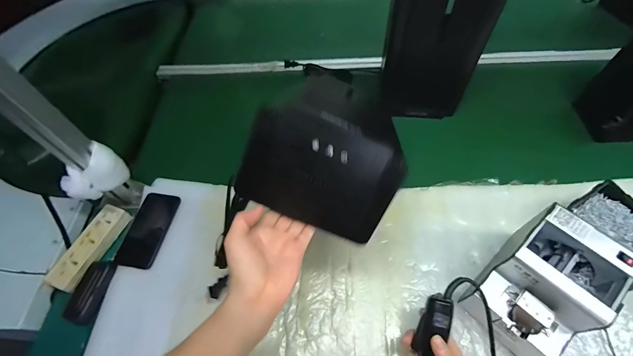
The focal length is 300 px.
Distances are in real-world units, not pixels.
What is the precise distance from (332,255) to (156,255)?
1.139ft

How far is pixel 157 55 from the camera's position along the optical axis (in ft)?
3.29

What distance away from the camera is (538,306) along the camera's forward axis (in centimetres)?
42.7

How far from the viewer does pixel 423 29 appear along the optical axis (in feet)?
1.93

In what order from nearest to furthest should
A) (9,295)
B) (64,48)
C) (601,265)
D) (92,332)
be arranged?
(601,265) → (92,332) → (9,295) → (64,48)

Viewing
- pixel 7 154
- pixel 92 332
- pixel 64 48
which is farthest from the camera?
pixel 64 48

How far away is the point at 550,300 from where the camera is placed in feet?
1.42

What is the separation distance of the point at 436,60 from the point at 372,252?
422 millimetres

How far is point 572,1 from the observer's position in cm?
104.3

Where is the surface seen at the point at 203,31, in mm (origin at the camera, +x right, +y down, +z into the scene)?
(-397, -514, 1068)

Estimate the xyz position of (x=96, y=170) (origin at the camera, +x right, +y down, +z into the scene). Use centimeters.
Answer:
(-40.1, -1.4, 55.5)

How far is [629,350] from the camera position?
474mm

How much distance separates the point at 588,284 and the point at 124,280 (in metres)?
0.78

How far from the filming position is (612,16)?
976 millimetres

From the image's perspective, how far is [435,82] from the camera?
682mm

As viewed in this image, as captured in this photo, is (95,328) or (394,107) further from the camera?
(394,107)

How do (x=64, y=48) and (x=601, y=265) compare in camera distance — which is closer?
(x=601, y=265)

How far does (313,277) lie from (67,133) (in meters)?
0.49

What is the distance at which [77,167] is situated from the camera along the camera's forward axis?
546 millimetres

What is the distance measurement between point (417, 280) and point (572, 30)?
1.13m

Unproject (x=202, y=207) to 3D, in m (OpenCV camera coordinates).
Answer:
(-0.245, 0.064, 0.655)

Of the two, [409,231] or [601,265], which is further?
[409,231]

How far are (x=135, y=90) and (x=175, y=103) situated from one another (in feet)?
0.42
